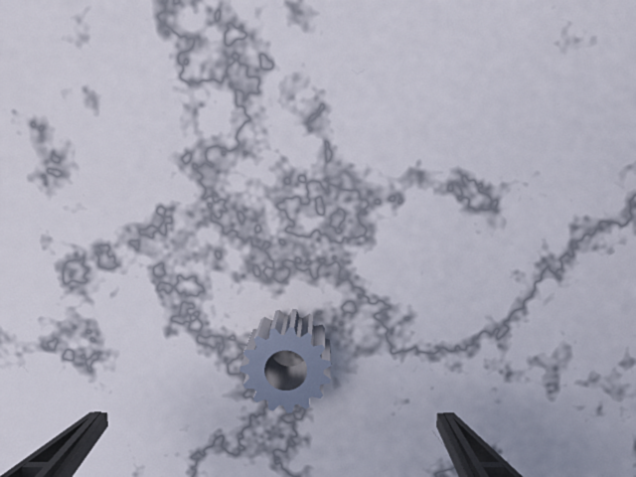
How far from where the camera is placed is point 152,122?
0.180 metres

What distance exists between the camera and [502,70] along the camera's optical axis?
0.576 feet

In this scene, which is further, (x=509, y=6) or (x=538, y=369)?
(x=538, y=369)

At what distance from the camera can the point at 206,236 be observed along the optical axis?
18.6cm

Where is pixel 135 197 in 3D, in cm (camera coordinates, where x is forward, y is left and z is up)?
(18.4, 6.6, 1.5)

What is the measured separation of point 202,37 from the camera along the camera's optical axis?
17.5 centimetres

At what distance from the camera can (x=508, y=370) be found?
0.637ft

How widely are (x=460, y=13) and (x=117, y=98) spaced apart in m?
0.121

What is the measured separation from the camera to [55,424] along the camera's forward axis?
0.200 m

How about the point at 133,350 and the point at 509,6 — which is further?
the point at 133,350

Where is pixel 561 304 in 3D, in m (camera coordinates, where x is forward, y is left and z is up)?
(0.190, -0.091, -0.025)

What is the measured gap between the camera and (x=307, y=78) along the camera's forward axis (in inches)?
6.95

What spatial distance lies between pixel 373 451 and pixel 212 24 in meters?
0.169

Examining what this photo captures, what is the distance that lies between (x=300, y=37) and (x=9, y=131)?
0.108 metres

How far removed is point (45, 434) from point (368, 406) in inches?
5.00

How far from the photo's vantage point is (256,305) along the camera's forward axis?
0.625 feet

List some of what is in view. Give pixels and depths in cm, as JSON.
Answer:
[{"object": "gear", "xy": [279, 376], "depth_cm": 18.5}]
